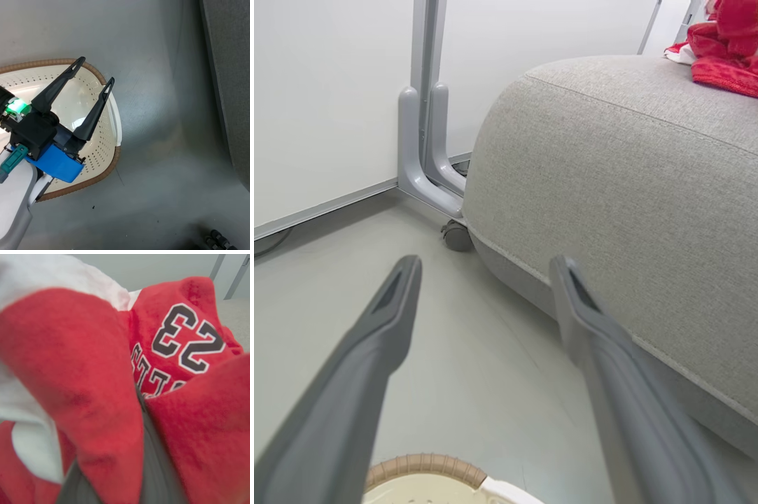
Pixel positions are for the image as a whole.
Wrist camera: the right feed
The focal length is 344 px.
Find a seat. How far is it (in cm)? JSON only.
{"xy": [714, 209], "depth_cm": 28.4}
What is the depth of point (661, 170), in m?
0.304
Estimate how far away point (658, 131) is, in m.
0.308
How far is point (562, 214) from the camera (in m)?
0.376
